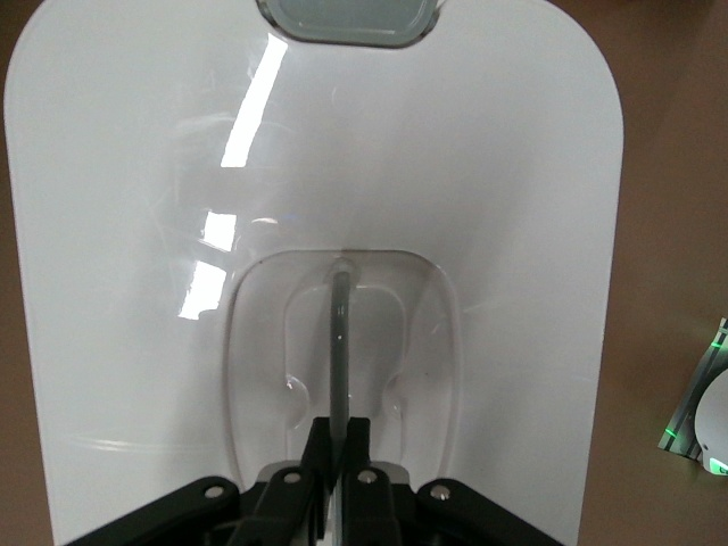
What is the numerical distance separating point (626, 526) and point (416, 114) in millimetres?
675

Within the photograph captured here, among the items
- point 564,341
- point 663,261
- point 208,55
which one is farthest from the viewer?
point 663,261

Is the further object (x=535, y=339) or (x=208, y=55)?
(x=535, y=339)

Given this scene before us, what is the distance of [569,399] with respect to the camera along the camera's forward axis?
0.20 metres

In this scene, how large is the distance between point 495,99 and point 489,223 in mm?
51

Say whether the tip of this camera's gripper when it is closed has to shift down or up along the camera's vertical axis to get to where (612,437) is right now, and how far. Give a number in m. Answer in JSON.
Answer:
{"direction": "down", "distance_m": 0.144}

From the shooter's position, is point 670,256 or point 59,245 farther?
point 670,256

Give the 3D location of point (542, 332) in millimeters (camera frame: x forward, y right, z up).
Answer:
(202, 80, -25)

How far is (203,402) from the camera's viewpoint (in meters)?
0.20

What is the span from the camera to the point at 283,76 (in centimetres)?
17.7

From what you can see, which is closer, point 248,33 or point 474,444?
point 248,33

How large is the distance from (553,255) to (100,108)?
19.1cm

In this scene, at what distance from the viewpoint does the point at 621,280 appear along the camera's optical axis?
517 mm

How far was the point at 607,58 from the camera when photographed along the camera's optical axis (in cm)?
45.5

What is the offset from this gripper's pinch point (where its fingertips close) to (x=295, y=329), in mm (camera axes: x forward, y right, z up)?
(32, -22, 39)

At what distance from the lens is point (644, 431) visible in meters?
0.57

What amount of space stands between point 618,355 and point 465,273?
17.34 inches

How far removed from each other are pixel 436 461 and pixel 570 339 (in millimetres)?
85

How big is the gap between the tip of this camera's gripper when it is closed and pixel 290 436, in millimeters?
43

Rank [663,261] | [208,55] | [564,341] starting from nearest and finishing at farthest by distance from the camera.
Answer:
[208,55] → [564,341] → [663,261]

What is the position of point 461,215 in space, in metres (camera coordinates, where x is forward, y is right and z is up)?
(0.195, 0.041, 0.028)

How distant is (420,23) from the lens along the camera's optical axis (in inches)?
6.97

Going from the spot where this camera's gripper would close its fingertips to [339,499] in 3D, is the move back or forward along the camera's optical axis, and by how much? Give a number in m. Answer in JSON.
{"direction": "back", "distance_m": 0.029}

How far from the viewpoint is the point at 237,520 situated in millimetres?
106

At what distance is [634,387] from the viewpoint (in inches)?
21.90

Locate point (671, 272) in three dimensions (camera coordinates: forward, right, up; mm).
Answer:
(531, 369, 7)

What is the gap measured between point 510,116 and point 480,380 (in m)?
0.12
